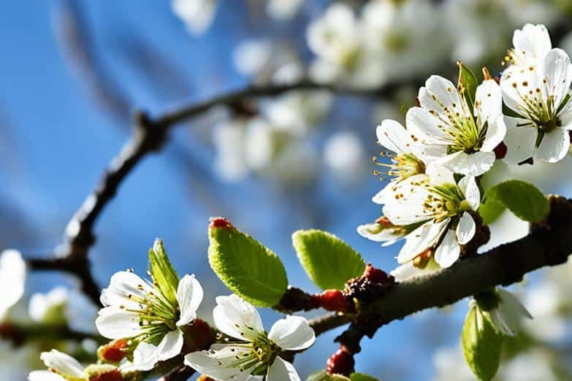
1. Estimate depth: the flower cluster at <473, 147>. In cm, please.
24.0 cm
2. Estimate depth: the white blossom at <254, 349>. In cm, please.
23.2 cm
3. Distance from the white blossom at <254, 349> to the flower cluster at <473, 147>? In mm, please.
63 mm
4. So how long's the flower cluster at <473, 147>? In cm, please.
5.5 cm
